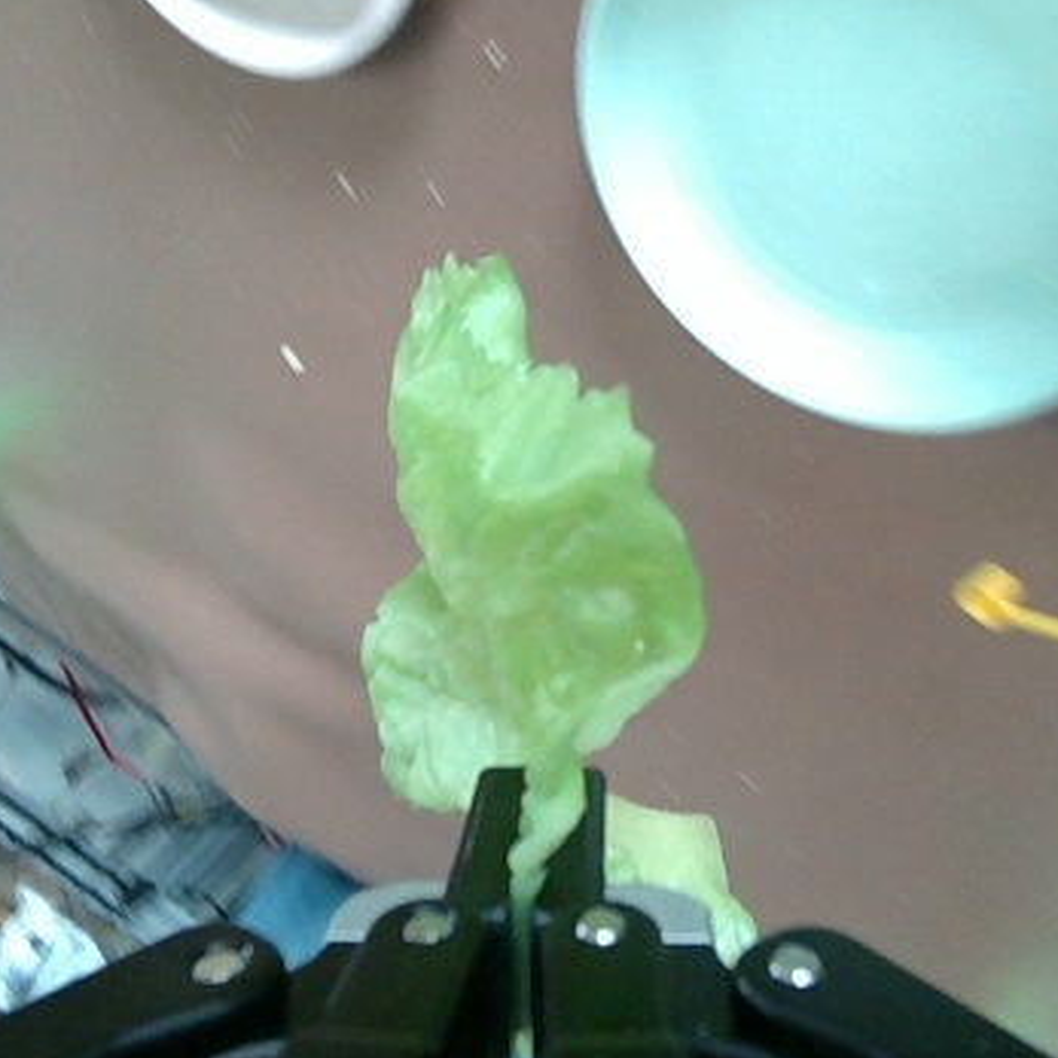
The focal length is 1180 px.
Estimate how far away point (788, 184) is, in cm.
40.0
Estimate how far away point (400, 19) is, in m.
0.454
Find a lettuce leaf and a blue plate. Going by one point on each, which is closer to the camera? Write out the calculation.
Lettuce leaf: at (547, 611), depth ≈ 14.5 cm
Blue plate: at (900, 99), depth ≈ 36.4 cm
Compare the depths: 14.5 < 36.4
Closer: lettuce leaf
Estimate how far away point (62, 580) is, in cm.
92.7
